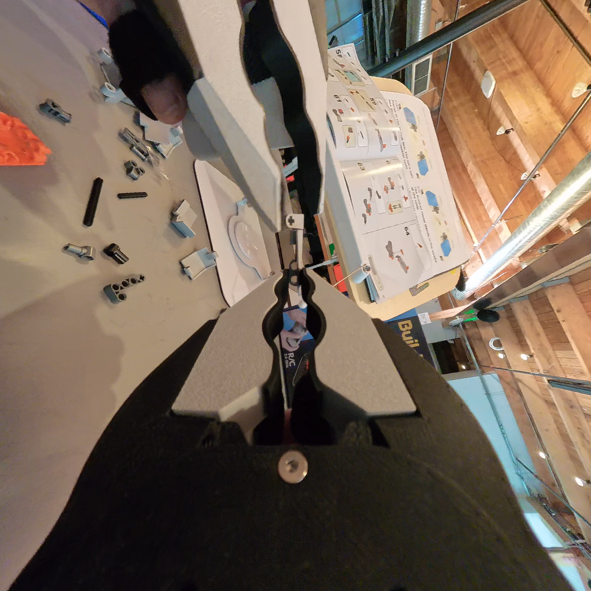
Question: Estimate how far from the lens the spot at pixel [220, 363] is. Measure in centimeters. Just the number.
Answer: 7.6

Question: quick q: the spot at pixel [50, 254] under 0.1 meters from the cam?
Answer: no

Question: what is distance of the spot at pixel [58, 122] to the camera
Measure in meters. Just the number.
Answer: 0.185

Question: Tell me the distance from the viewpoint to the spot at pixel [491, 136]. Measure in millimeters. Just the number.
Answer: 4227

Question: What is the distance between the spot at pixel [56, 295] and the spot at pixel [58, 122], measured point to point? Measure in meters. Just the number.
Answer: 0.136

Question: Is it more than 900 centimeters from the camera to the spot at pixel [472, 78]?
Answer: no

